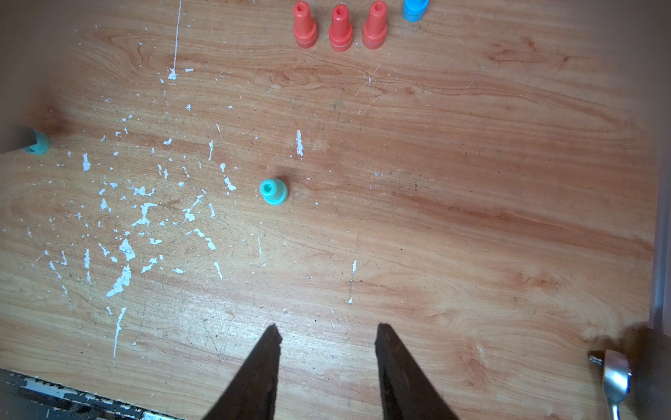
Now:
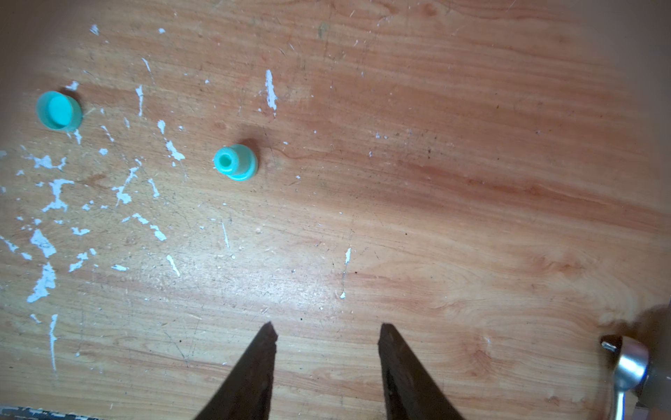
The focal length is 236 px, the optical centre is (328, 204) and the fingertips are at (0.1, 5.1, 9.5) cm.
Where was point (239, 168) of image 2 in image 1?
[276, 194]
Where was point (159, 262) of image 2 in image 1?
[208, 267]
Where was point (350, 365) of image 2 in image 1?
[356, 367]
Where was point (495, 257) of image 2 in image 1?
[478, 272]
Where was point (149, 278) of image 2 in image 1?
[198, 280]
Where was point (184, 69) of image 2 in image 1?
[242, 130]
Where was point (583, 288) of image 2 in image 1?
[562, 303]
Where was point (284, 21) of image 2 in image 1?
[311, 100]
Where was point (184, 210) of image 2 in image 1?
[231, 227]
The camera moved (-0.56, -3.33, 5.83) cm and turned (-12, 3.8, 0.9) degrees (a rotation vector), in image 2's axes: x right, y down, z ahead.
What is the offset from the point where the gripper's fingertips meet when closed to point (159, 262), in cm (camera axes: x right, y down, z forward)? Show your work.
In image 1: (208, 267)
Lens distortion: small
Corrected for the turn = (208, 267) rotated by (12, -3.8, -0.9) degrees = (193, 219)
Disparity in y = 219 − 262 = -43 px
Pixels from centre = 219 − 204 = 15 px
Depth = (focal length × move down − pixels from centre × move ahead) / disparity = (236 × (-3.33) − 15 × 5.83) / (-43) = (-785.88 − 87.45) / (-43) = -873.33 / (-43) = 20.3 cm
Right of the camera ≈ -14.6 cm
Down from the camera ≈ 4.6 cm
Offset = (right, down, depth) − fingertips = (-14.6, 4.6, 20.3) − (0.1, 5.1, 9.5) = (-14.7, -0.5, 10.8) cm
Between the fingers? no
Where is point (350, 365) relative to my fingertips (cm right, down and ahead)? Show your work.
In image 1: (356, 367)
Lens distortion: small
Corrected for the turn = (356, 367) rotated by (12, -3.8, -0.9) degrees = (340, 301)
Disparity in y = 301 − 365 = -64 px
Pixels from centre = 301 − 204 = 97 px
Depth = (focal length × move down − pixels from centre × move ahead) / disparity = (236 × (-3.33) − 97 × 5.83) / (-64) = (-785.88 − 565.51) / (-64) = -1351.39 / (-64) = 21.1 cm
Right of the camera ≈ 1.9 cm
Down from the camera ≈ 13.4 cm
Offset = (right, down, depth) − fingertips = (1.9, 13.4, 21.1) − (0.1, 5.1, 9.5) = (1.8, 8.3, 11.6) cm
Between the fingers? no
